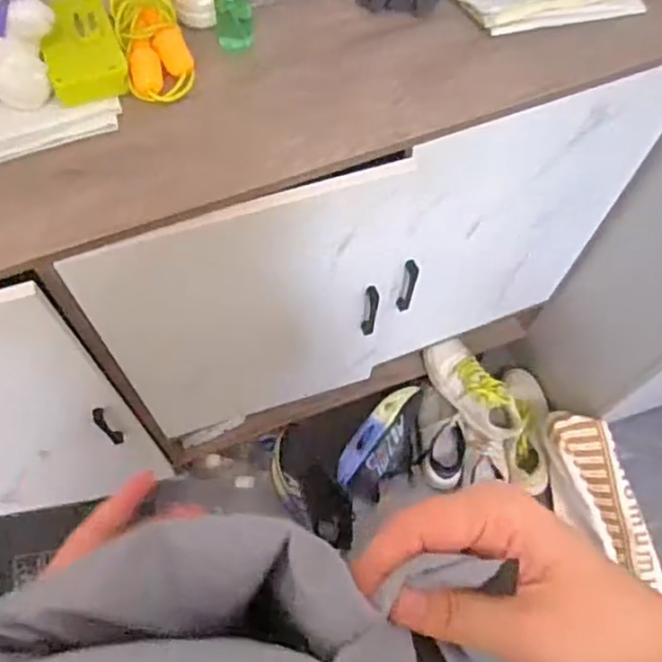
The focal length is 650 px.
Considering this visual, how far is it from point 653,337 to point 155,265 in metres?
0.915

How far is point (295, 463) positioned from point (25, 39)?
3.107ft

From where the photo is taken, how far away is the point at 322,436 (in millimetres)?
1362

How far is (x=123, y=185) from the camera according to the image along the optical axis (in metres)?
0.633

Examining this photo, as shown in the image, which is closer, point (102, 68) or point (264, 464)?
point (102, 68)

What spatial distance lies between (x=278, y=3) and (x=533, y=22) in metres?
0.289

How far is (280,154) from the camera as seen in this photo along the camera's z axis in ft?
2.173

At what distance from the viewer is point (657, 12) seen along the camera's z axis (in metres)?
0.739

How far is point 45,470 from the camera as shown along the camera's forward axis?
3.282ft

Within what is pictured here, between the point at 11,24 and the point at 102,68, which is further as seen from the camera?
the point at 102,68

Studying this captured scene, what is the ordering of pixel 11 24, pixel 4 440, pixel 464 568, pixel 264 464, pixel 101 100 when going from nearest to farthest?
pixel 464 568 < pixel 11 24 < pixel 101 100 < pixel 4 440 < pixel 264 464

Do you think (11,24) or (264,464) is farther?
(264,464)

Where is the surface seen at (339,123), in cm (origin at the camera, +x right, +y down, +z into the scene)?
(0.8, -21.9, 67.9)

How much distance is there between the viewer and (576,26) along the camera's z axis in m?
0.734

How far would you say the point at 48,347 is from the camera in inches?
36.76

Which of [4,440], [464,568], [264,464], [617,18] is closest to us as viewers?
[464,568]

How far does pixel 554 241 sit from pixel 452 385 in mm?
410

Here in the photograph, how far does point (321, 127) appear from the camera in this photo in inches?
26.68

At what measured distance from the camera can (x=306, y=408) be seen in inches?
53.10

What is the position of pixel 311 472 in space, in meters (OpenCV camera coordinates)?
(-0.043, 0.293, 1.350)

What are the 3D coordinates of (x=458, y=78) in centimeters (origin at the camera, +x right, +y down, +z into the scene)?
(13.6, -27.1, 70.1)

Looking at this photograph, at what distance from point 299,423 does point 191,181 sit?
0.784m

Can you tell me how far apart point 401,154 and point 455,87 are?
96 mm
